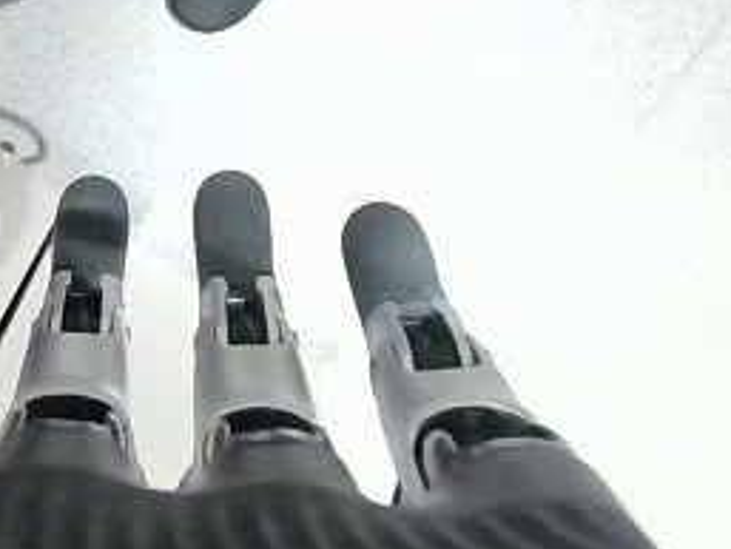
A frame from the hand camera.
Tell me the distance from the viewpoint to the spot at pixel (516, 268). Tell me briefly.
I'd say 58.6 cm.
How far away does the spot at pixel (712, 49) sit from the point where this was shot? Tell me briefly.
I'd say 58.7 cm.
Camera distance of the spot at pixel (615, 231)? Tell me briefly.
About 59.7 cm from the camera.
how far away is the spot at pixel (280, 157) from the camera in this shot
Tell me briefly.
Close to 53.1 cm.
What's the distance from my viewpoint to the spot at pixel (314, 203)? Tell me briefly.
Close to 54.3 cm.
